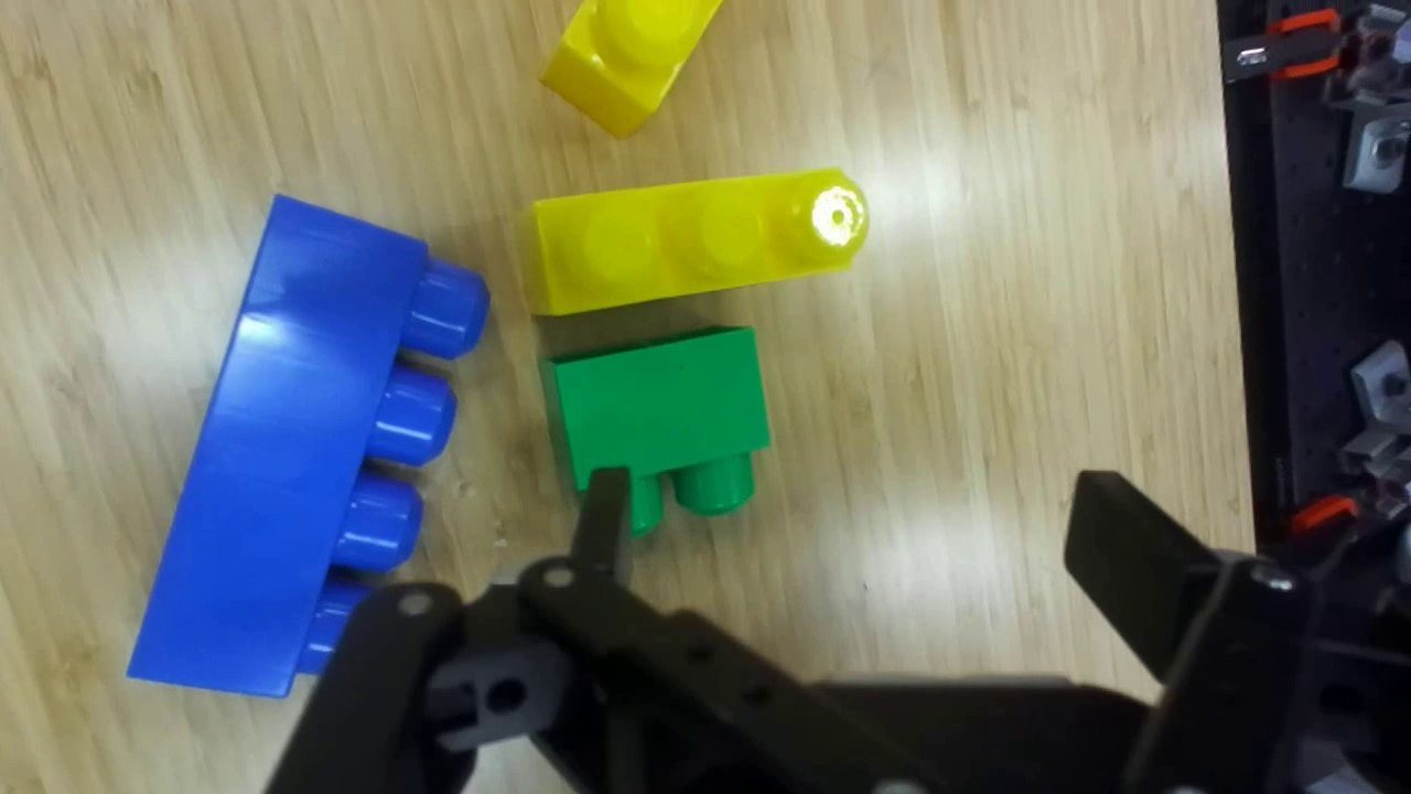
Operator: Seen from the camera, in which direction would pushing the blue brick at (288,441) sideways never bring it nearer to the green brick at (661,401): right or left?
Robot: Left
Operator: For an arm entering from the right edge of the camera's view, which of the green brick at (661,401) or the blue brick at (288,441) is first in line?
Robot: The green brick
